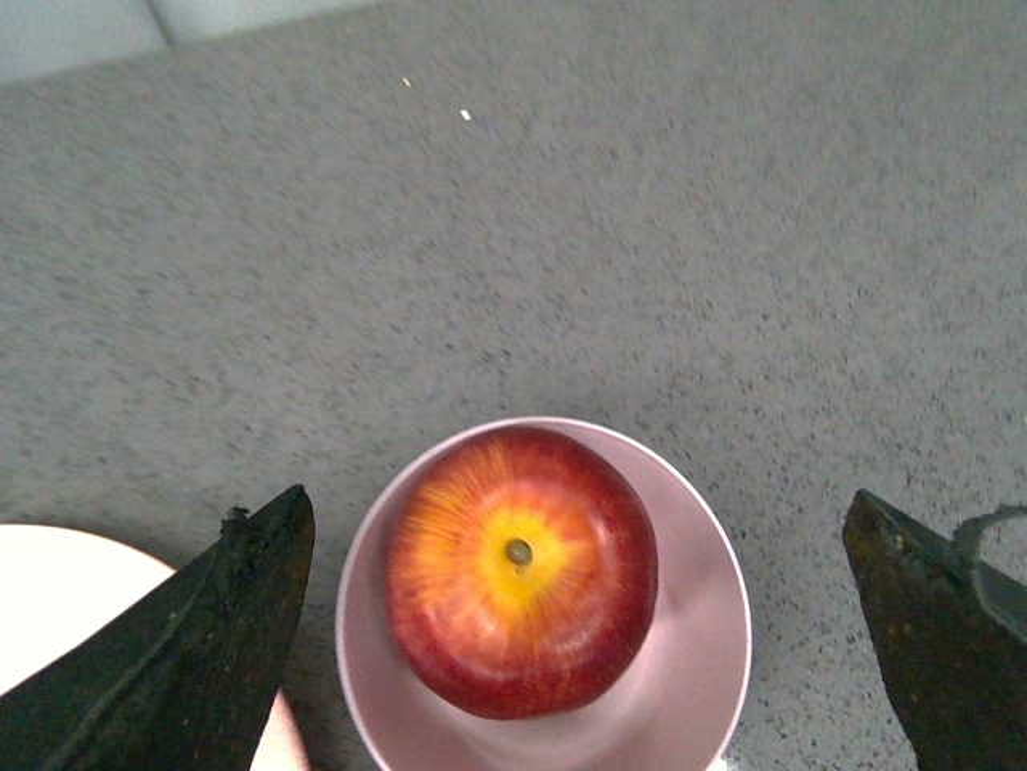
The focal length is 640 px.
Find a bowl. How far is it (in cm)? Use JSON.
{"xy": [706, 636], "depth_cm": 19.3}
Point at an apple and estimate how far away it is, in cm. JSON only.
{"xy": [523, 569], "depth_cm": 16.1}
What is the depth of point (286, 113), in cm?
33.6
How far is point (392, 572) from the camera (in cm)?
16.7
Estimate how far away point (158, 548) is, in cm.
22.9
